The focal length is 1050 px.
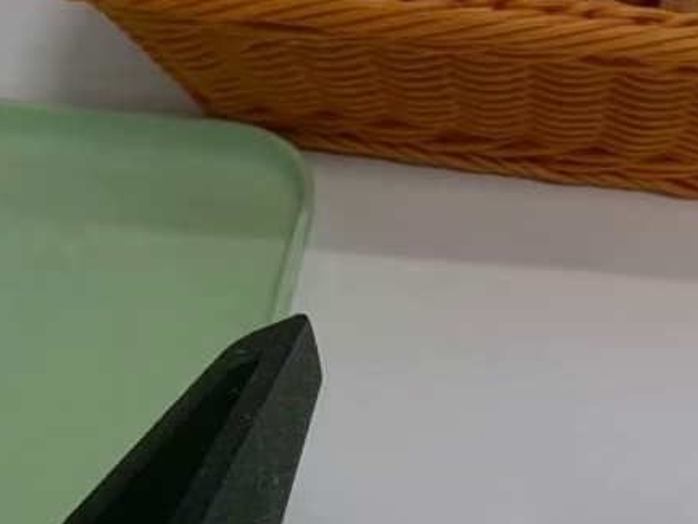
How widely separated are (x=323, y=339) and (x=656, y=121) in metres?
0.12

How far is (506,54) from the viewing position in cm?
30.9

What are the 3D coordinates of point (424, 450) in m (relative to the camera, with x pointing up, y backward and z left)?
(-0.054, -0.302, -0.022)

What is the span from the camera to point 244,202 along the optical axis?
37.5 centimetres

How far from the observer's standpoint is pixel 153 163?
0.39m

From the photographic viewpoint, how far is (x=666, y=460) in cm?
29.1

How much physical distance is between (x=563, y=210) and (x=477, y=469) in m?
0.11

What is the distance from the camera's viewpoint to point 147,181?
38.6cm

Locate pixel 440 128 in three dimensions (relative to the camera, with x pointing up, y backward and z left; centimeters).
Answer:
(4.5, -36.5, -3.2)

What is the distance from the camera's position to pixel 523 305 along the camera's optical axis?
33.8 cm

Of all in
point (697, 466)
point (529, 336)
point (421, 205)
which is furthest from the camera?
point (421, 205)

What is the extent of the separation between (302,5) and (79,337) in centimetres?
11.9

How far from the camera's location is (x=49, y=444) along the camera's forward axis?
31.3 cm

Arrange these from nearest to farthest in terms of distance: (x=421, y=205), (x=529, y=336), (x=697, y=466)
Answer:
1. (x=697, y=466)
2. (x=529, y=336)
3. (x=421, y=205)

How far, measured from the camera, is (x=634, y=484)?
28.7 centimetres

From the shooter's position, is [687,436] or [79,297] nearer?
[687,436]

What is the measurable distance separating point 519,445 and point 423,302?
0.06 metres

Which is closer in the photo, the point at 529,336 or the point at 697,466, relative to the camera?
the point at 697,466

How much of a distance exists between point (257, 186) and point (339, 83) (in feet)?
0.17

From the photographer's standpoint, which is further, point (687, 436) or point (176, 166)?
point (176, 166)

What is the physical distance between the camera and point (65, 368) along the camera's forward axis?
33.2 cm

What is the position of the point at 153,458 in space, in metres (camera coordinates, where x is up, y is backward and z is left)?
(-0.018, -0.101, 0.017)
